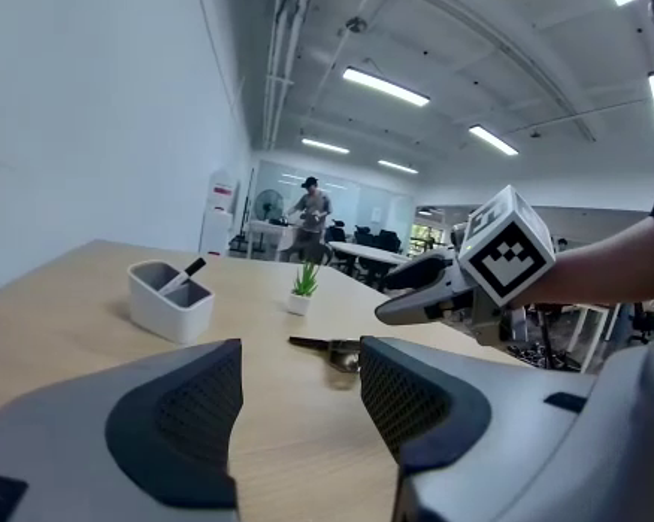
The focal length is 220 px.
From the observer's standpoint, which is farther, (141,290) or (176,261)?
(176,261)

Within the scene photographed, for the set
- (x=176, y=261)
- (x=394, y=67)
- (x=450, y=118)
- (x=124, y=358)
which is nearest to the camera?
(x=124, y=358)

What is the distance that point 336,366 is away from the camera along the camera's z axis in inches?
13.75

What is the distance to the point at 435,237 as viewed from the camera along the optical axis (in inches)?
201.53

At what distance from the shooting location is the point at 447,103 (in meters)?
3.409

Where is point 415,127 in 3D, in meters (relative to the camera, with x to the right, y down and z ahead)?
(2.098, -2.970, 4.450)

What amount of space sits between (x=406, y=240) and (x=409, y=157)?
6.745 feet

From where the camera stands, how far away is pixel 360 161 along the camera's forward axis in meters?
4.858

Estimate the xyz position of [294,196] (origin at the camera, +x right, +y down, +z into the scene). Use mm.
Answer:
(-678, -1384, 4626)

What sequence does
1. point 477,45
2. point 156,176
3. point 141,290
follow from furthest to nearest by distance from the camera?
point 477,45 → point 156,176 → point 141,290

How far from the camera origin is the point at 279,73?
7.614 ft

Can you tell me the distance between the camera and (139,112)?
660 mm

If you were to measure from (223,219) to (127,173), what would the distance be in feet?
5.534

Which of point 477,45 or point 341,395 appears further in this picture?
point 477,45

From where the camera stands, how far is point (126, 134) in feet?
2.057

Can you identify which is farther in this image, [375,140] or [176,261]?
[375,140]

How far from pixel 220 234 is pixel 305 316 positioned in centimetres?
226.8

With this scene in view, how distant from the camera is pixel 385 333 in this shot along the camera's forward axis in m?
0.510

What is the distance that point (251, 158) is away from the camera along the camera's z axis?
4.404 metres

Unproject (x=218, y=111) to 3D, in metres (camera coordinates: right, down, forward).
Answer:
(-1.096, -1.522, 1.825)

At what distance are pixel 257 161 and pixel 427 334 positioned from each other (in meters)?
4.870

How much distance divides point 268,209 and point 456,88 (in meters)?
4.227

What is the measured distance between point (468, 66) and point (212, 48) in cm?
349.8
